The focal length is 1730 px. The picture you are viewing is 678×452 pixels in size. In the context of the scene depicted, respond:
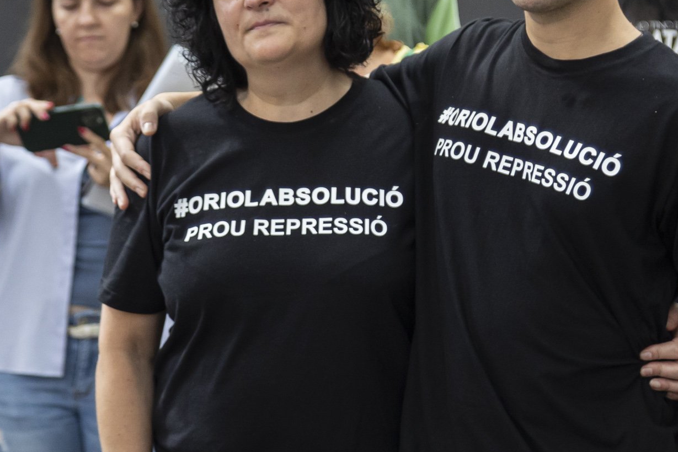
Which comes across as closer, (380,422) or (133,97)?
(380,422)

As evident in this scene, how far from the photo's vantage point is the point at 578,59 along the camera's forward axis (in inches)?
108

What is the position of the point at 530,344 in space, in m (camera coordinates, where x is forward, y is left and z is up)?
(2.67, -0.30, -0.18)

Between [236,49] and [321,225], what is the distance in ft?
1.12

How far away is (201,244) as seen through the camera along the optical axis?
9.28 ft

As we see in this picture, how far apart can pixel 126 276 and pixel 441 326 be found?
1.84 feet

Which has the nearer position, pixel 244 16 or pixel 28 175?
pixel 244 16

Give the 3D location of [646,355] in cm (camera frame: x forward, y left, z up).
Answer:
(268, -48, -20)

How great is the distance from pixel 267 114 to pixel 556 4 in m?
0.54

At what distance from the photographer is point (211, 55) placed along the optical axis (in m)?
2.99

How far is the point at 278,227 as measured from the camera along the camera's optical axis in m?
2.80

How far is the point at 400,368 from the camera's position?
2.83m

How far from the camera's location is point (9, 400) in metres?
4.54

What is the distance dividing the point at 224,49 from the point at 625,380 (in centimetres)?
90

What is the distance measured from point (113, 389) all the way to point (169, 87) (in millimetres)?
1336

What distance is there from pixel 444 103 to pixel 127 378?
2.35 ft

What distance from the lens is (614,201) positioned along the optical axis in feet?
8.67

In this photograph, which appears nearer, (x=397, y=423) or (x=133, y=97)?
(x=397, y=423)

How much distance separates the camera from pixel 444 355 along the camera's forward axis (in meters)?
2.76

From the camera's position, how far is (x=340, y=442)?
111 inches

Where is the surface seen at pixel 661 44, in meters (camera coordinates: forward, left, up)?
(2.79, -0.53, 0.30)
